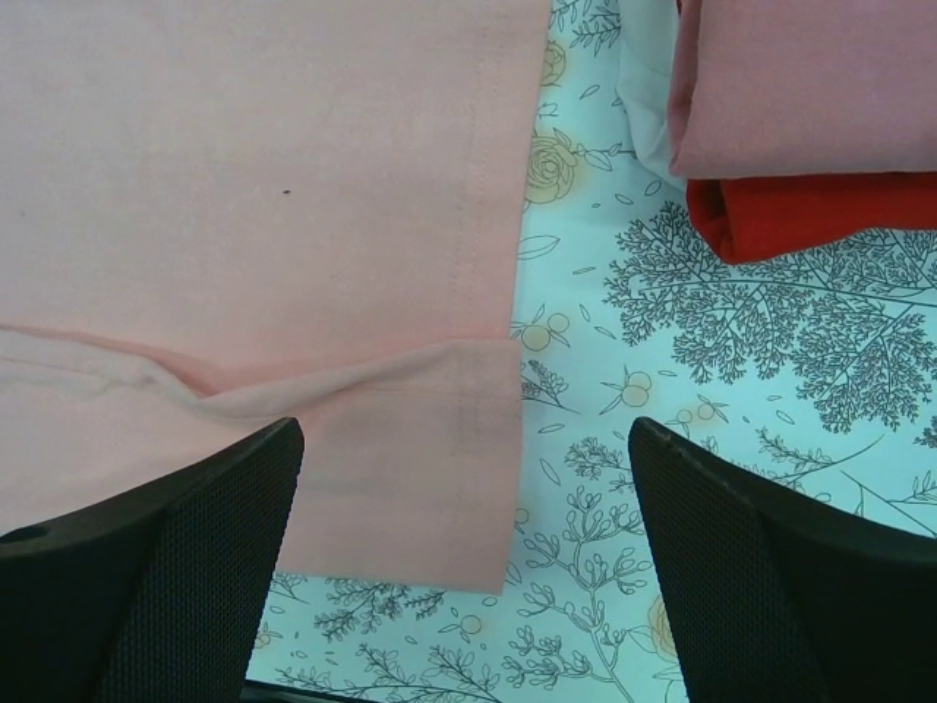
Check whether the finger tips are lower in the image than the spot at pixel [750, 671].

No

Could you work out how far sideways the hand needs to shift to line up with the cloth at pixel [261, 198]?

Left 8.3 cm

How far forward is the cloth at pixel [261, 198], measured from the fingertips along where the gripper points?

11.6 cm

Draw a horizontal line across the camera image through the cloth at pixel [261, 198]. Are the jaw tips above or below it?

Below

